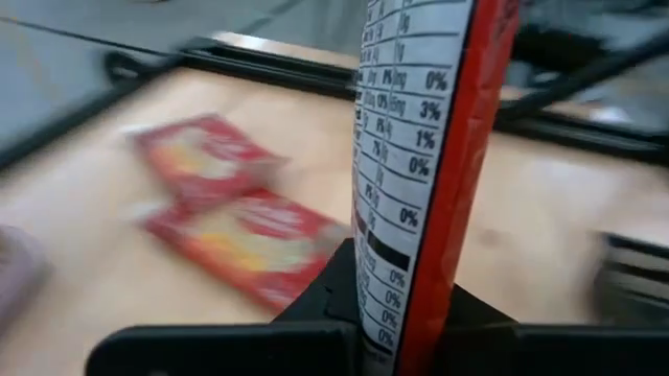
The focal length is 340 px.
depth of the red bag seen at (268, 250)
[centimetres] roughly 27.1 centimetres
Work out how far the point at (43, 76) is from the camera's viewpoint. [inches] roughly 81.0 inches
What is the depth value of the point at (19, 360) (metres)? roughly 0.210 metres
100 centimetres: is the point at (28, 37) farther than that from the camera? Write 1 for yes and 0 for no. 1
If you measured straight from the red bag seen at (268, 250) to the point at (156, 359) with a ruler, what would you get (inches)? roughly 9.4 inches
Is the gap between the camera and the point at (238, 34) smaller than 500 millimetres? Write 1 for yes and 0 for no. 0
